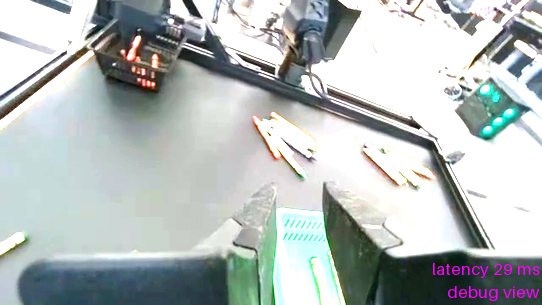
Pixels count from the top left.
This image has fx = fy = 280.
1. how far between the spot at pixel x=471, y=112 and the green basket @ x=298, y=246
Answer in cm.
343.2 centimetres
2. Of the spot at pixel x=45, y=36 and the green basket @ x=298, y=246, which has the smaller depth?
The green basket @ x=298, y=246
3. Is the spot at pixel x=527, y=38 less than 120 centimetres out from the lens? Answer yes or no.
No
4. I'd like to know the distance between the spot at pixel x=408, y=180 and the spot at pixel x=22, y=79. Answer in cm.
63.1 centimetres
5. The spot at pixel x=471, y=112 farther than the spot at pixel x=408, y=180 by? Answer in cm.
244.3 centimetres
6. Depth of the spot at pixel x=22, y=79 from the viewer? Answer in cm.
36.3 centimetres
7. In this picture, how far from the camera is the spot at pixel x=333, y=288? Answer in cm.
31.8 centimetres
